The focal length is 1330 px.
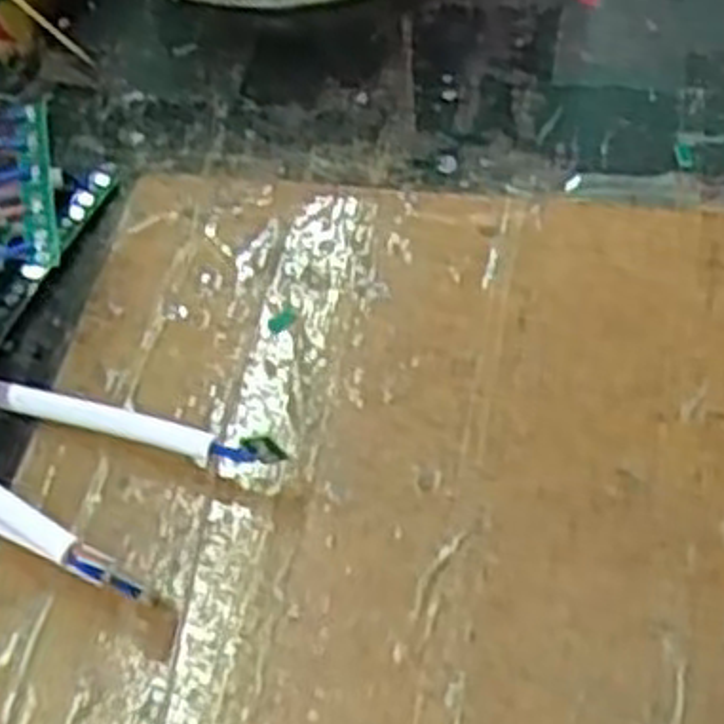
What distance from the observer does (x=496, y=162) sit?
1.138 feet

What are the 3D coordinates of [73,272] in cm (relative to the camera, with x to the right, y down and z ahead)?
(-7.4, -2.3, 34.8)

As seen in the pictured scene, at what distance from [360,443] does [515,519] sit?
4.1cm

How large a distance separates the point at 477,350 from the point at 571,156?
6.7 centimetres

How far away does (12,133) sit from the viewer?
34.1 cm

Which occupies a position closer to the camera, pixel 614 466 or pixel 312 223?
pixel 614 466

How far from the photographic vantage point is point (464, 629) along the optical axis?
27.3 cm

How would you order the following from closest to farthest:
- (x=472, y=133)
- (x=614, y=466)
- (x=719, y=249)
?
(x=614, y=466), (x=719, y=249), (x=472, y=133)

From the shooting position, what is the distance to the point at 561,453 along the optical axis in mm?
293

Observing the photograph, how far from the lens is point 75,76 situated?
0.383 metres

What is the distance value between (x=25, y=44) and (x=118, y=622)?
18.8cm

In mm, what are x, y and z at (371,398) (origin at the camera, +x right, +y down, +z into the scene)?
(2, 8, 308)

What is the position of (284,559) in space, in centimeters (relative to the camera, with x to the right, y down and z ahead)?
(-1.6, 4.2, 28.8)

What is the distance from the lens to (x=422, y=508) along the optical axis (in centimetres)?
29.1

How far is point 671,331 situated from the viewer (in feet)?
1.007

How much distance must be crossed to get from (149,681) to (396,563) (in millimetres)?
55

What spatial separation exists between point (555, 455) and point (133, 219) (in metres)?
0.131

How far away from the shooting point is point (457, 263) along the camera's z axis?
0.327 meters

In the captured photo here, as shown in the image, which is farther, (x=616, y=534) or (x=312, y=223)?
(x=312, y=223)

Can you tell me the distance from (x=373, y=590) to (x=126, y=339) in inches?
3.63

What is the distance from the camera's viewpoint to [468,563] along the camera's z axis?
0.923 ft

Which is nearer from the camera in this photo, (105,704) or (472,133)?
(105,704)

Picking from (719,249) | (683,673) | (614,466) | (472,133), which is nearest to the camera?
(683,673)
